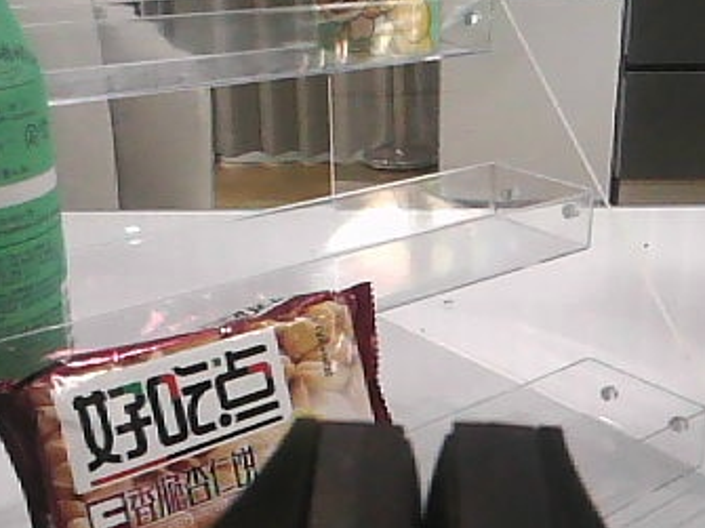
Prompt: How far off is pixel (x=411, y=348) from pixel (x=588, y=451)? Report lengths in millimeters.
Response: 160

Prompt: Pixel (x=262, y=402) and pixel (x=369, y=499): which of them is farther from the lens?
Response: pixel (x=262, y=402)

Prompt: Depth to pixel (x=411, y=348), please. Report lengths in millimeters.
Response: 653

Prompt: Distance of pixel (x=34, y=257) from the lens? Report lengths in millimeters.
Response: 363

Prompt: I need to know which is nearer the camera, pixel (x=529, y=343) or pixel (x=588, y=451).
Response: pixel (x=588, y=451)

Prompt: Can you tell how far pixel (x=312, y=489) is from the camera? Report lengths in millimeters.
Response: 99

